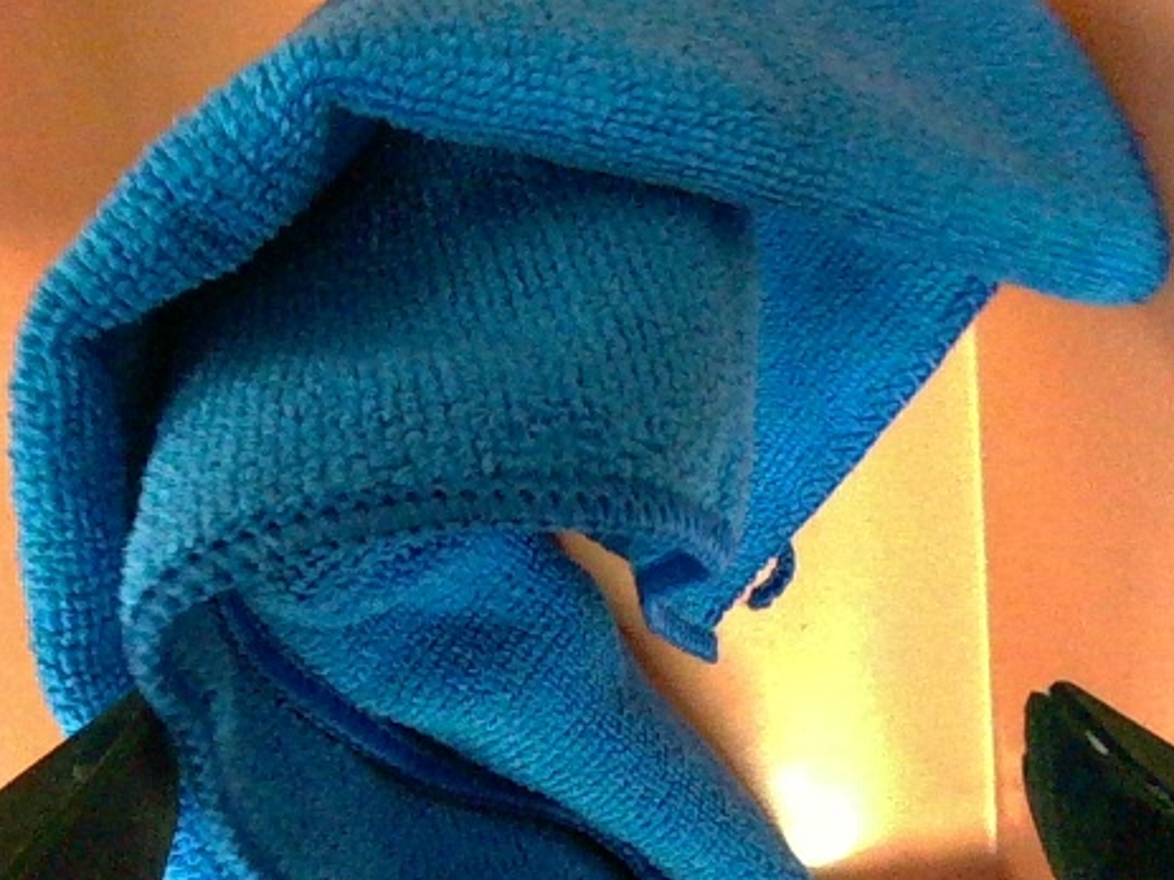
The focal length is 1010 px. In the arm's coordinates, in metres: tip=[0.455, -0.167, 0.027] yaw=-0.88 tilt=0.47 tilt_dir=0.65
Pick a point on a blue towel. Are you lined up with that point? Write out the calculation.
Blue towel: at (531, 447)
Spot straight below the gripper: (542, 602)
Error right in the picture ≈ -0.006 m
Error up in the picture ≈ 0.026 m
Picture right, in the arm's axes = (cos(yaw), sin(yaw)) = (cos(-0.88), sin(-0.88)) = (0.637, -0.771)
Picture up, in the arm's axes = (-sin(yaw), cos(yaw)) = (0.771, 0.637)
Move = error right × picture right + error up × picture up = -0.006 × (0.637, -0.771) + 0.026 × (0.771, 0.637) = (0.016, 0.021) m
New position = tip + move = (0.455, -0.167) + (0.016, 0.021) = (0.471, -0.146) m
Distance to move = √(0.016² + 0.021²) = 0.026 m
Lined up (within 0.02 m)? 0.026 ≥ 0.02, so no
